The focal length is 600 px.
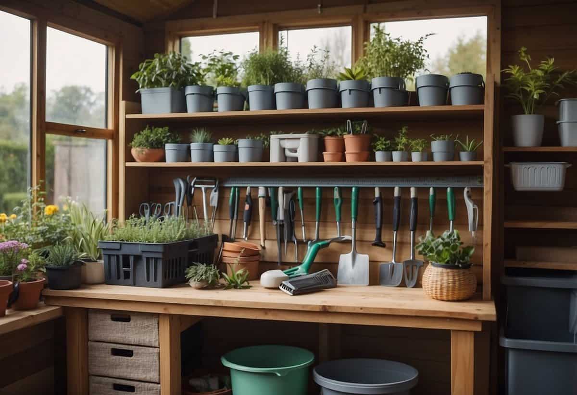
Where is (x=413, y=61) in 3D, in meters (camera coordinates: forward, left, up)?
(3.04, -0.63, 0.69)

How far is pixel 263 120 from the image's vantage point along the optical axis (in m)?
3.38

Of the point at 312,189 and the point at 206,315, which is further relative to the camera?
the point at 312,189

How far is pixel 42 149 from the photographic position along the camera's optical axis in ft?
9.87

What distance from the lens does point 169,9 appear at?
11.7 feet

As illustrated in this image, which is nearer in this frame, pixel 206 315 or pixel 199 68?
pixel 206 315

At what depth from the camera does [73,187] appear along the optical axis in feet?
10.7

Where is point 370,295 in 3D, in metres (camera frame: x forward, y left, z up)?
(2.79, -0.38, -0.45)

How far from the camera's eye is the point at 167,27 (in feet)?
11.8

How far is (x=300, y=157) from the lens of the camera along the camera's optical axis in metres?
3.10

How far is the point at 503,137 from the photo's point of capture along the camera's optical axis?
3.09 m

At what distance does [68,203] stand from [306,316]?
1439 millimetres

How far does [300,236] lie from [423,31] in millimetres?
1294

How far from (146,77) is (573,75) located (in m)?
2.20

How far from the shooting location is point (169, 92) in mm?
3270

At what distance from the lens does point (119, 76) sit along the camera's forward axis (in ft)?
11.5

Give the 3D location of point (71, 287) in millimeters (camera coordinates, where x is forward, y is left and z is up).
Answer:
(2889, 1034, -432)

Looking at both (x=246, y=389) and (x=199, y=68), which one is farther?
(x=199, y=68)

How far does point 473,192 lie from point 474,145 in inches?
9.8

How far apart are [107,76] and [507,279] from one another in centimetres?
242

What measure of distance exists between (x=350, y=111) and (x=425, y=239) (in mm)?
726
